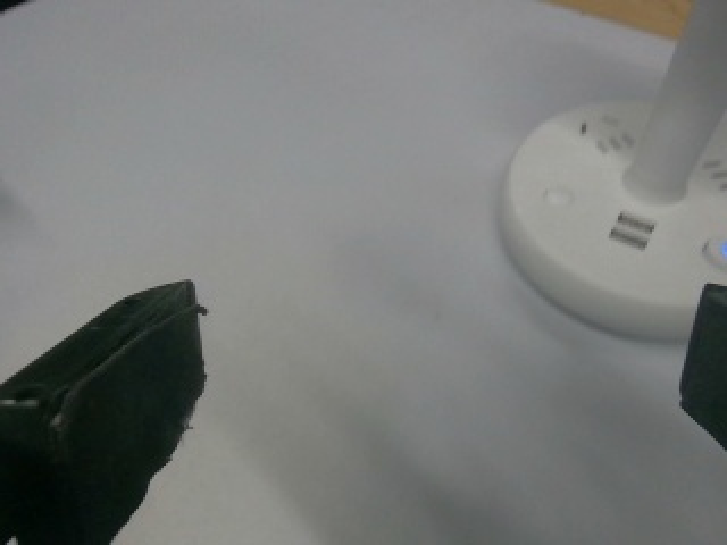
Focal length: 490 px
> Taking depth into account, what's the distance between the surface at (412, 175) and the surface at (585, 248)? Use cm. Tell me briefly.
The surface at (585, 248) lies at a distance from the surface at (412, 175) of about 10.3 centimeters.
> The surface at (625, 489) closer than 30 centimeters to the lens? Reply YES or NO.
YES
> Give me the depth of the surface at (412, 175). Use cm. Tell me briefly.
The depth of the surface at (412, 175) is 25.5 centimeters.
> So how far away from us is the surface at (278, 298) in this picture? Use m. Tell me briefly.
The depth of the surface at (278, 298) is 0.220 meters.
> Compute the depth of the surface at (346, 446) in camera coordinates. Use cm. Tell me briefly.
The distance from the camera to the surface at (346, 446) is 17.7 centimeters.
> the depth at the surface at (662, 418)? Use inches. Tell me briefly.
Looking through the camera, the surface at (662, 418) is about 6.6 inches away.
